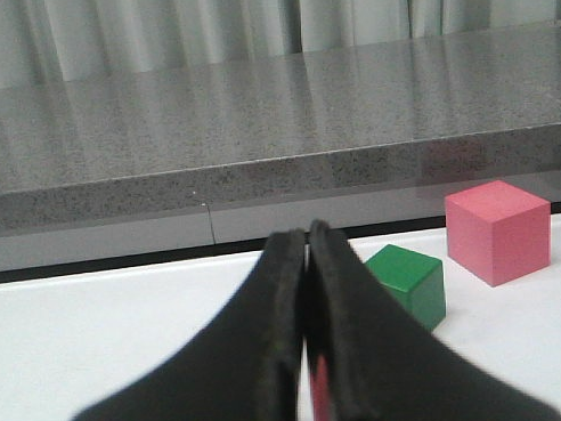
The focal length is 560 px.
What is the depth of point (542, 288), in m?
0.454
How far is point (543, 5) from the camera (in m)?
1.147
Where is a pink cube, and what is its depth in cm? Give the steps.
Location: (498, 223)
Edge pixels: (447, 236), (548, 230)
Apparent size = √((548 - 447)² + (236 - 230)²) = 101 px
True size ≈ 8.3 cm
Depth = focal length × true size / apparent size = 560 × 8.3 / 101 = 46.0 cm
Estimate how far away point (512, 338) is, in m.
0.404
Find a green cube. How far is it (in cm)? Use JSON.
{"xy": [412, 276], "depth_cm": 40.6}
